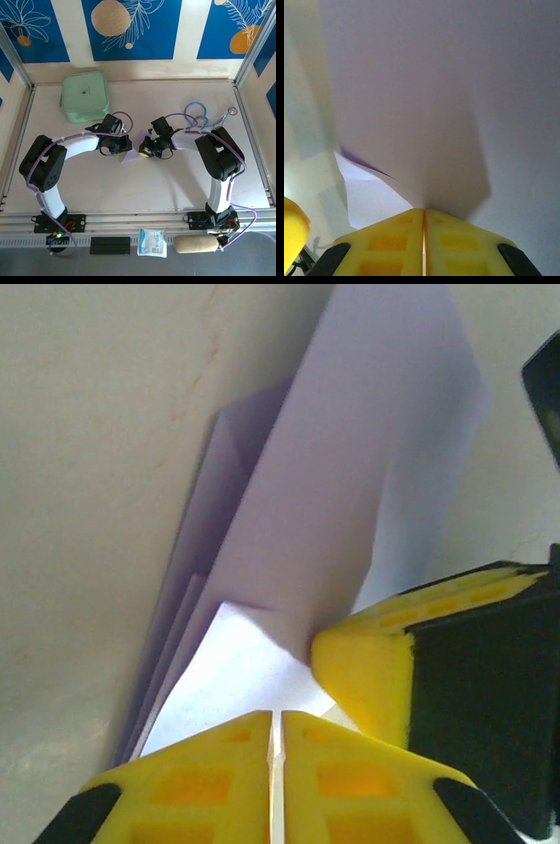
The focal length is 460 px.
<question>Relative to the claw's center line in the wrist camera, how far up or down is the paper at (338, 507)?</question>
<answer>2.5 cm up.</answer>
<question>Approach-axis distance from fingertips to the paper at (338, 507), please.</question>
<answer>6.9 cm.</answer>
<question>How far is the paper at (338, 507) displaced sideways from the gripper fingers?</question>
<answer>2.0 cm to the right.</answer>
